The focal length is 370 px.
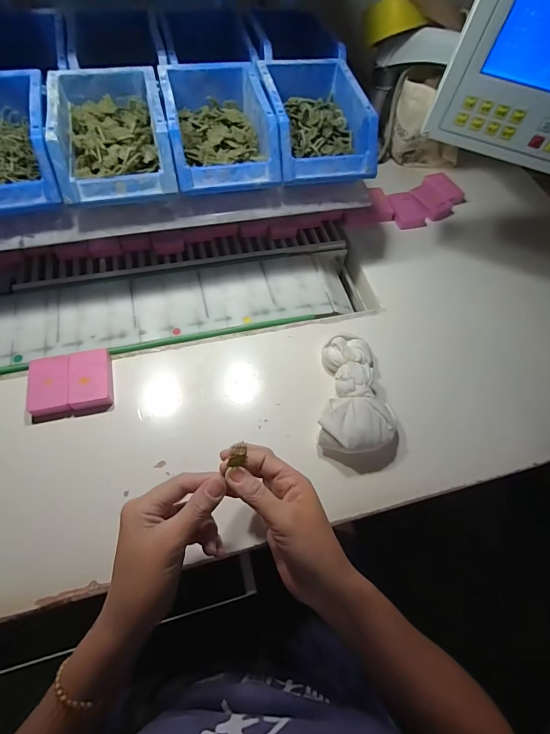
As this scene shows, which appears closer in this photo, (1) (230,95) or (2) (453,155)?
(1) (230,95)

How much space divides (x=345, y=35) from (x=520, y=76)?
45.1 cm

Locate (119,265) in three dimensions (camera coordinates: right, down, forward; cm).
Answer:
(-23.1, -15.0, 54.1)

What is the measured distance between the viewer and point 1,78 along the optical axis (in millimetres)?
429

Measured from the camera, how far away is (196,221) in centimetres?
45.5

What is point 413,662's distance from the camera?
0.985 ft

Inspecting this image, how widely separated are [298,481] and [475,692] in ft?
0.736

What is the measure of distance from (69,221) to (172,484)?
339mm

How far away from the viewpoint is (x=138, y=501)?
0.939ft

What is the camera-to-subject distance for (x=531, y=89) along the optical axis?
390 mm

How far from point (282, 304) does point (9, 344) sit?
35.3 centimetres

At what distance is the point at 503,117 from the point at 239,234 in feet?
1.186

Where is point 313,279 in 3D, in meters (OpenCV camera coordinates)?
(0.057, -0.131, 0.549)

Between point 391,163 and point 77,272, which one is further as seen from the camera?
point 391,163

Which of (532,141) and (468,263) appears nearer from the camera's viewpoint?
(532,141)

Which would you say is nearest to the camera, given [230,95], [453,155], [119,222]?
[119,222]

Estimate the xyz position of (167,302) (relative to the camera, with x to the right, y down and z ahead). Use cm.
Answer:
(-14.7, -8.8, 50.1)

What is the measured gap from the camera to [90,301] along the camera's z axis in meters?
0.496

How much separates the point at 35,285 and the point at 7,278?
0.036m

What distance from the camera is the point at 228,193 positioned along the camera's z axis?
0.458m

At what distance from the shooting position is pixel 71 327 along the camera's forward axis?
473 mm

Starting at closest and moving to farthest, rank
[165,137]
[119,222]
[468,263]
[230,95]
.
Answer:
[165,137]
[119,222]
[230,95]
[468,263]

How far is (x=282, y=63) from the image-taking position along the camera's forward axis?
0.485m
